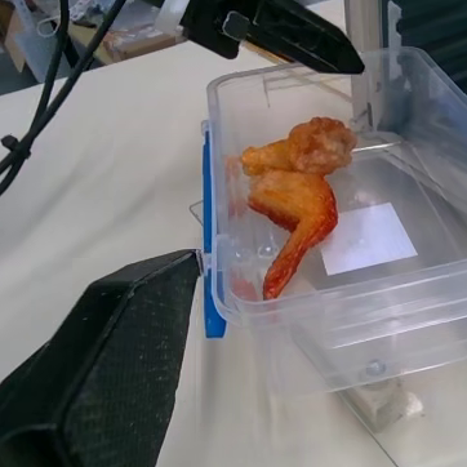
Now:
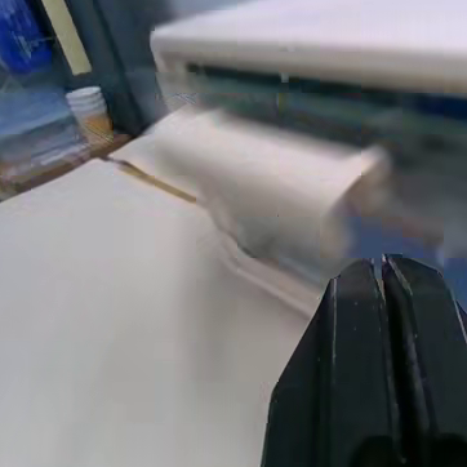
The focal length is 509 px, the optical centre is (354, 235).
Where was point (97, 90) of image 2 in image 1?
out of view
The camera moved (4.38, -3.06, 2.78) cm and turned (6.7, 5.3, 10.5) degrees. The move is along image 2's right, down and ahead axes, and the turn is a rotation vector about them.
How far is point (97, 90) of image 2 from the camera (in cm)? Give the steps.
Same point in image 1: out of view, so can't triangulate
Estimated depth ≈ 91.1 cm
